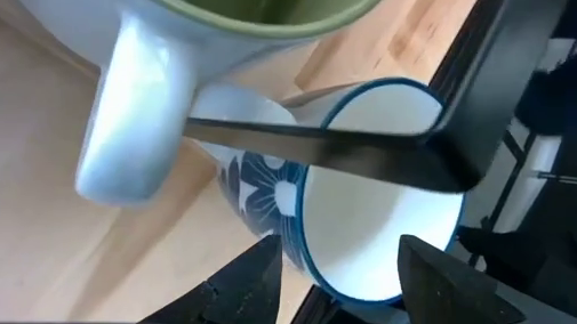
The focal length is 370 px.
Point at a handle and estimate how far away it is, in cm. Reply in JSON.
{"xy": [147, 81], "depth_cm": 7.0}
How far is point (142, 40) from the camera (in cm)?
6.7
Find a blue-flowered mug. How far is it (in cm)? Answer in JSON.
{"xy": [338, 213], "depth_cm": 13.6}
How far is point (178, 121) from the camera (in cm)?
7.5
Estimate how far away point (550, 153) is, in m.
2.123
